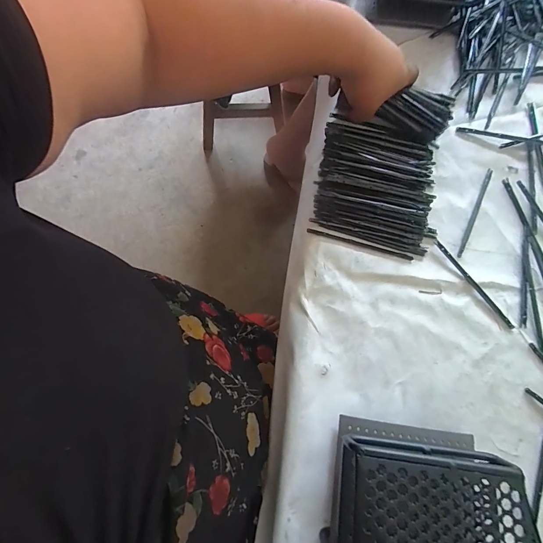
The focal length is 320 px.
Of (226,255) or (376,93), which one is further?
(226,255)

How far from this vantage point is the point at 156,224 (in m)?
0.955

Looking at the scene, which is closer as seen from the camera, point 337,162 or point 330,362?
point 330,362

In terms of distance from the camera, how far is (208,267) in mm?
917

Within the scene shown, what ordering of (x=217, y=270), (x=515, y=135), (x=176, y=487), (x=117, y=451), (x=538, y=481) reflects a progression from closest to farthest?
1. (x=117, y=451)
2. (x=176, y=487)
3. (x=538, y=481)
4. (x=515, y=135)
5. (x=217, y=270)

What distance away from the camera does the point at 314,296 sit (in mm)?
388

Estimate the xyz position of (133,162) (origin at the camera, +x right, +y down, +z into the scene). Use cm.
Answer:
(-42.2, -33.3, 98.0)

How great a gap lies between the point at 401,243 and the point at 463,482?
246 mm

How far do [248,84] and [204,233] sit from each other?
0.647 metres

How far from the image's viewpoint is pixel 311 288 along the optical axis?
0.390 meters

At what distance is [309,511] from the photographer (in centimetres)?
32.6

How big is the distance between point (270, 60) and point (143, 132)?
837 mm

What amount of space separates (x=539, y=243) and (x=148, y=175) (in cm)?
94.0

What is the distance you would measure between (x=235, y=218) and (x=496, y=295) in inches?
27.50

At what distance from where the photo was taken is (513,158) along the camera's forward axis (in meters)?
0.426

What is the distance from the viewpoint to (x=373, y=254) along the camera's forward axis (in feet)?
1.310

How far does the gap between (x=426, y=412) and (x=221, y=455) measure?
223 millimetres

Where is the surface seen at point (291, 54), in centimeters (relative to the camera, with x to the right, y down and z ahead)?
(1.9, -20.1, 29.8)

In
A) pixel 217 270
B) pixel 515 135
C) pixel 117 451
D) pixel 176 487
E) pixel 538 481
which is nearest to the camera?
pixel 117 451

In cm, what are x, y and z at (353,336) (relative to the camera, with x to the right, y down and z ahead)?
(9.6, 7.6, 37.9)

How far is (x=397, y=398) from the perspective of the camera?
0.360m

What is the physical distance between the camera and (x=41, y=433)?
0.151 m

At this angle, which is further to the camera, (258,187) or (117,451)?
(258,187)
